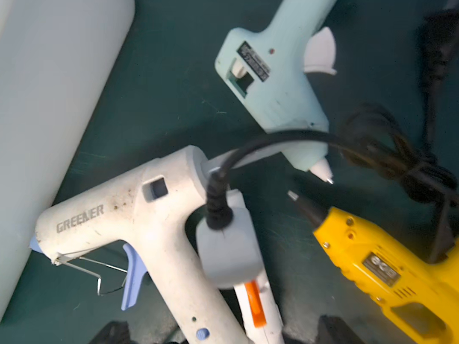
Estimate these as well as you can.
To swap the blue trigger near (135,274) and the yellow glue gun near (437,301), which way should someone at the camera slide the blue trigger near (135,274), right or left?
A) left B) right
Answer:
B) right
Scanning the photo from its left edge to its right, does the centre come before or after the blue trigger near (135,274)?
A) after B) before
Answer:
A) after
